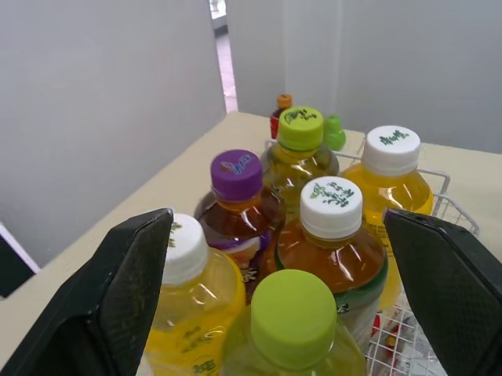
| farther from viewpoint the yellow bottle located at (387,178) vs the white cap located at (332,199) | yellow bottle |
| the white cap located at (332,199) / the yellow bottle located at (387,178) distance (mm) | 62 |
| the purple-capped bottle located at (241,215) distance from viewpoint (mm) | 196 |
